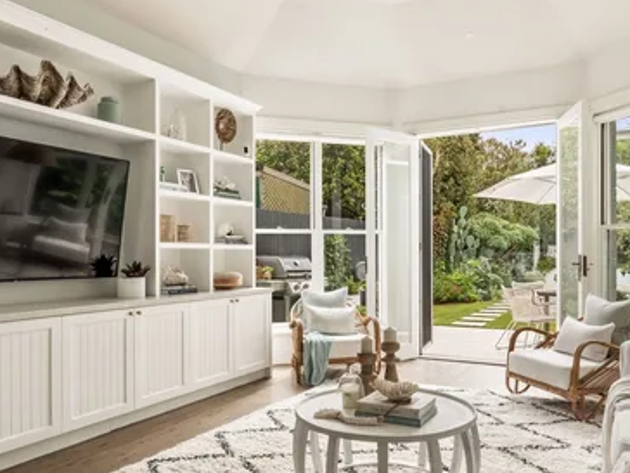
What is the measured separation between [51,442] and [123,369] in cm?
59

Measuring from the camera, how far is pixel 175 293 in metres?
4.55

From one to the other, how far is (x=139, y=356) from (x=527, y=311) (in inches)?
187

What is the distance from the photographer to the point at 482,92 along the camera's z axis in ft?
19.9

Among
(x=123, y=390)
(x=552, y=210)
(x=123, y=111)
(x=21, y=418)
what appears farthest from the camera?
(x=552, y=210)

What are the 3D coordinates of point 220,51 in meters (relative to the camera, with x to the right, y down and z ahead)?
(-0.82, -1.61, 5.37)

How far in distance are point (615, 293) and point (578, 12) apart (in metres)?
2.39

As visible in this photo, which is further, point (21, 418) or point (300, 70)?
point (300, 70)

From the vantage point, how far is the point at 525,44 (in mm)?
5572

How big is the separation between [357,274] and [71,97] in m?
3.38

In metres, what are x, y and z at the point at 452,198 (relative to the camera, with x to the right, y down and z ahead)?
(2.40, -0.66, 10.49)

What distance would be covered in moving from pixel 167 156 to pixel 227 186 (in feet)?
1.91

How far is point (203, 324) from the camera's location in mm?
4559

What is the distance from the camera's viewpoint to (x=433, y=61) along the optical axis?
6.03 meters

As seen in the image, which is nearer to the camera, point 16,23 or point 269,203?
point 16,23

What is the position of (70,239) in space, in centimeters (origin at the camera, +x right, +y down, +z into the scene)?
(-157, 3, 394)

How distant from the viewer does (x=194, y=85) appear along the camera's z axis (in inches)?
189

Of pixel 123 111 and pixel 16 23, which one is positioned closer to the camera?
pixel 16 23

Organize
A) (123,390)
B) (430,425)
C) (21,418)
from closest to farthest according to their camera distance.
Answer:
1. (430,425)
2. (21,418)
3. (123,390)

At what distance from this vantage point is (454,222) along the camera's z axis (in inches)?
409

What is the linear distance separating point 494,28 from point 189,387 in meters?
4.07

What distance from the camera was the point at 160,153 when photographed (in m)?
4.65

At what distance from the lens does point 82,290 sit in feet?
13.9
